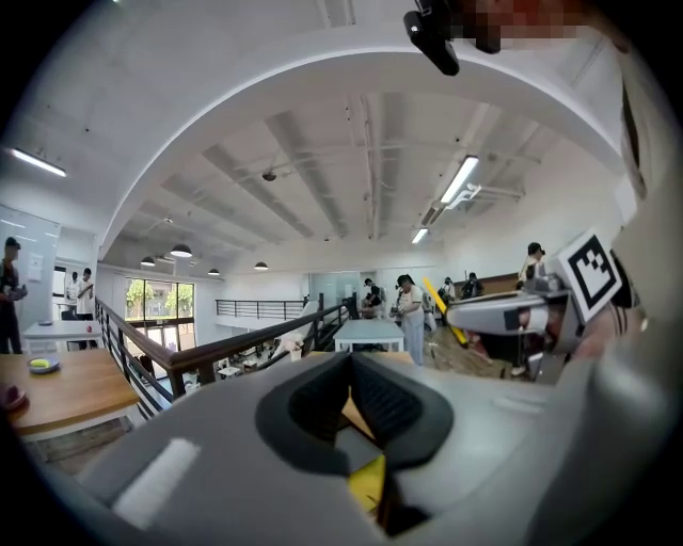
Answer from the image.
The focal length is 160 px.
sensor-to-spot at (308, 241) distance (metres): 6.13
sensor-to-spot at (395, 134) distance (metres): 1.92
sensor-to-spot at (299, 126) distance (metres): 1.86
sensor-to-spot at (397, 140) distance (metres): 2.01
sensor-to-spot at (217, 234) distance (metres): 4.73
